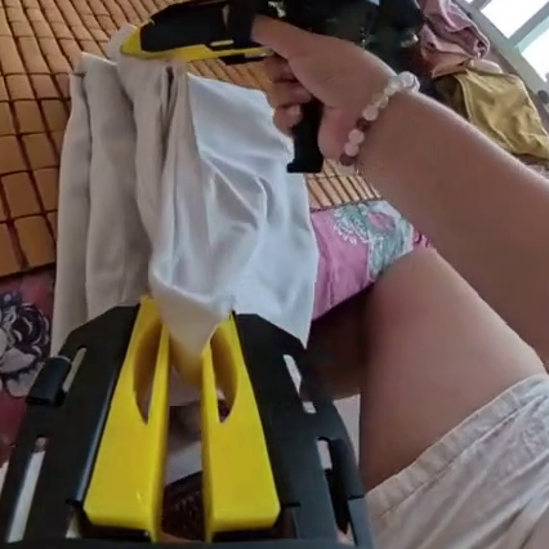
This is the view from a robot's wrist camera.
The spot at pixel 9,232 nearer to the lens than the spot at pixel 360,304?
yes

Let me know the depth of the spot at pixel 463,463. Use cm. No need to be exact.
roughly 26 cm

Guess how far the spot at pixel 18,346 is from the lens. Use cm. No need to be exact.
roughly 19 cm

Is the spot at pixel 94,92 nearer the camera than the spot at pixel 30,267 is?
no

